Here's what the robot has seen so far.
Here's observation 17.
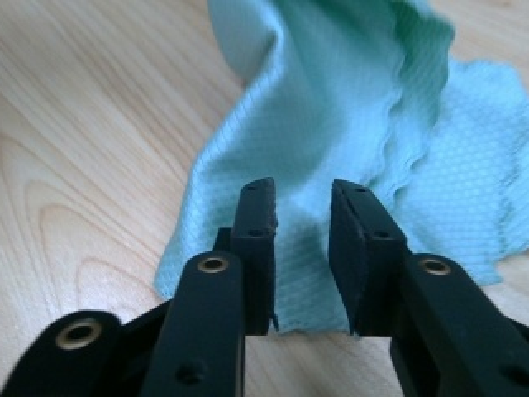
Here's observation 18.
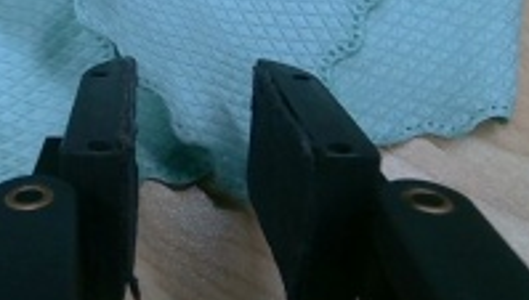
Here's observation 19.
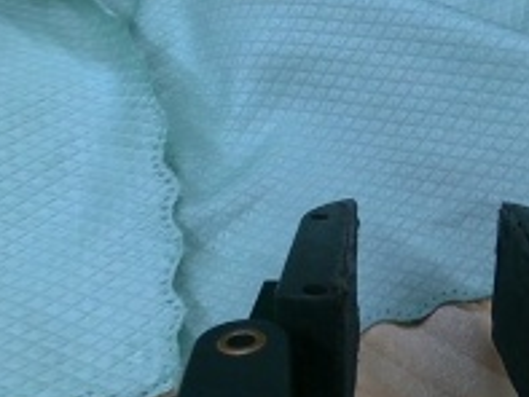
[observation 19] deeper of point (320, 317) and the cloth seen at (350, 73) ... The cloth seen at (350, 73)
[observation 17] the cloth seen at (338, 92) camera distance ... 13.7 cm
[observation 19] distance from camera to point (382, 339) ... 11.3 cm
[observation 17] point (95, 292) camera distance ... 12.1 cm
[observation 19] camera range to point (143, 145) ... 15.1 cm
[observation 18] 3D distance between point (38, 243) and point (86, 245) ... 1.2 cm
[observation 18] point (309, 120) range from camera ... 8.0 cm
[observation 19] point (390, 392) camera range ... 10.7 cm
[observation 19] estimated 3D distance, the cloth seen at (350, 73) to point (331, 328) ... 8.8 cm
